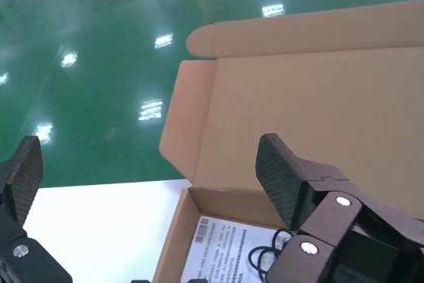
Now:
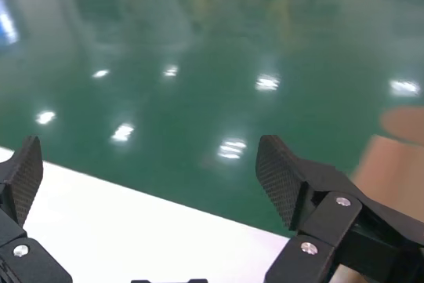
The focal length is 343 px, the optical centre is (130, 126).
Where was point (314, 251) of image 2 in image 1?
on the gripper
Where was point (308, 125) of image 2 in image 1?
hidden
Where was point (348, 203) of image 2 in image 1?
on the gripper
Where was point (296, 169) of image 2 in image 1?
on the gripper
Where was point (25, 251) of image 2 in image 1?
on the gripper
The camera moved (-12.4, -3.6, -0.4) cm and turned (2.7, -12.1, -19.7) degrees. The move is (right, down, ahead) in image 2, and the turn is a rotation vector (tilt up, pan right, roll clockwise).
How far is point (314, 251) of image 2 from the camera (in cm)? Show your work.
In image 1: it moves with the camera, so can't triangulate
Depth by eye ≈ 7.9 cm
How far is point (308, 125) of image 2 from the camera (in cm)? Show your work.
In image 1: hidden, so can't triangulate
Depth by eye ≈ 185.7 cm
